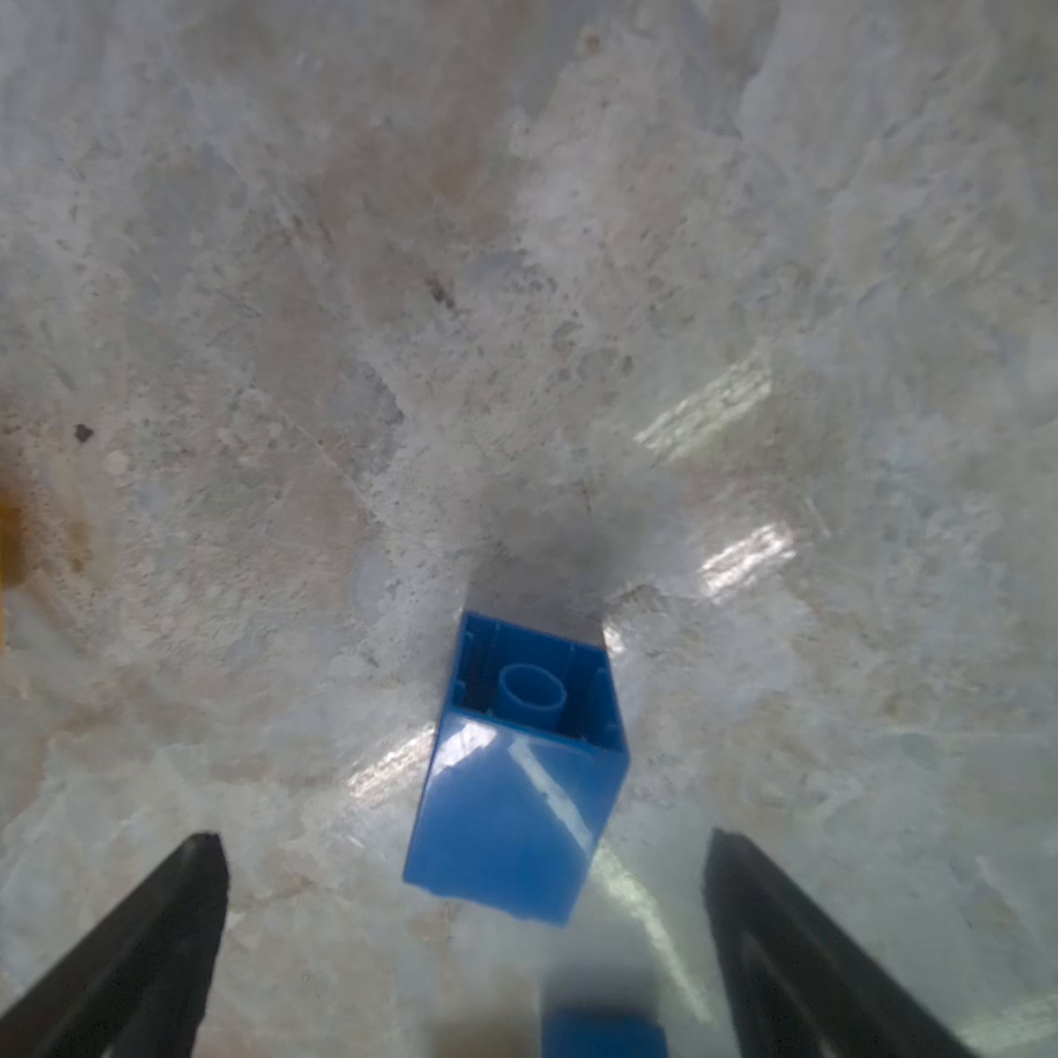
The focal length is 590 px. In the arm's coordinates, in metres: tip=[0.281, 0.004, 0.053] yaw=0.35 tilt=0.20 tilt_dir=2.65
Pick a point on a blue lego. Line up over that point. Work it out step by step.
Blue lego: pixel (516, 805)
Going straight down, the gripper lands at: (470, 814)
Offset right in the image: about 0.008 m
Offset up in the image: about 0.001 m
Image right, in the arm's axes = (cos(yaw), sin(yaw)) = (cos(0.35), sin(0.35)) = (0.939, 0.343)
Image up, in the arm's axes = (-sin(yaw), cos(yaw)) = (-0.343, 0.939)
Move = offset right * image right + offset up * image up = 0.008 * (0.939, 0.343) + 0.001 * (-0.343, 0.939) = (0.007, 0.004) m
Goal = tip + move = (0.281, 0.004) + (0.007, 0.004) = (0.288, 0.008) m
Distance to move = sqrt(0.007^2 + 0.004^2) = 0.008 m
Lined up before the move (within 0.02 m)? 0.008 < 0.02, so yes
